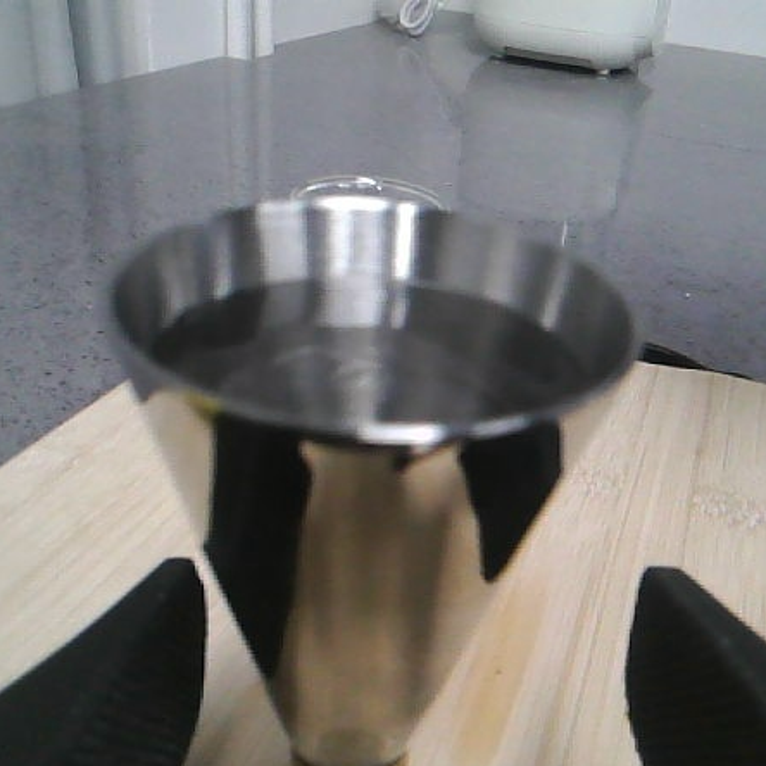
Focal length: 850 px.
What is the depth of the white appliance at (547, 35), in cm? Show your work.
True size ≈ 19.9 cm
Edges: (480, 35), (663, 35)
Apparent size = 663 - 480 = 183 px
Distance from the camera = focal length × true size / apparent size = 850 × 19.9 / 183 = 92.4 cm
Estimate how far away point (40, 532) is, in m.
0.21
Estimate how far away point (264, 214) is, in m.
0.09
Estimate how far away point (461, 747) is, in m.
0.17
